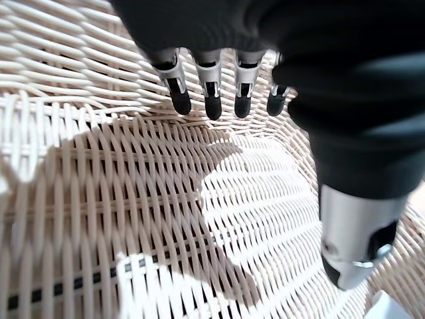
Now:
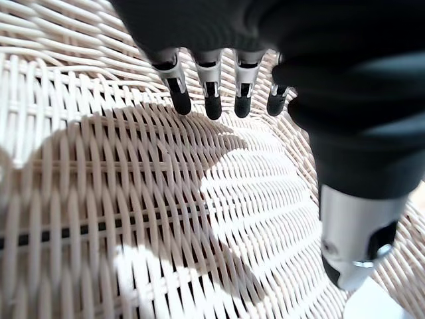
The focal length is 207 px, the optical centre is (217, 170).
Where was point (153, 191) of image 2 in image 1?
[161, 228]
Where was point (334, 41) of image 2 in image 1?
on the gripper
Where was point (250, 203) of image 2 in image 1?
[258, 230]
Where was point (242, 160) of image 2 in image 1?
[248, 183]
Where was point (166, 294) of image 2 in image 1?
out of view
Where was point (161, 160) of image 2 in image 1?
[169, 192]
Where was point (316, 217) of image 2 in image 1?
hidden
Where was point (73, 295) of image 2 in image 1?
out of view
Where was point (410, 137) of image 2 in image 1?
on the gripper
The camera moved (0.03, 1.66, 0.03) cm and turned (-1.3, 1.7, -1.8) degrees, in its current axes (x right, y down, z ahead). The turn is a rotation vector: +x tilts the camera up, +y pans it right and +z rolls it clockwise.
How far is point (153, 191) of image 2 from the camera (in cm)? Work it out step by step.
Same point in image 1: (161, 228)
Lens distortion: small
Corrected for the turn = (161, 228) rotated by (1.3, -1.7, 1.8) degrees = (153, 222)
Disparity in y = 222 - 191 = 31 px
Pixels from centre = 222 - 170 = 52 px
Depth = (focal length × move down - pixels from centre × move ahead) / disparity = (207 × 1.66 - 52 × 0.03) / 31 = (343.62 - 1.56) / 31 = 342.06 / 31 = 11.0 cm
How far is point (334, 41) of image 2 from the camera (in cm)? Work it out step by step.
Same point in image 1: it moves with the camera, so can't triangulate
Estimated depth ≈ 4.5 cm
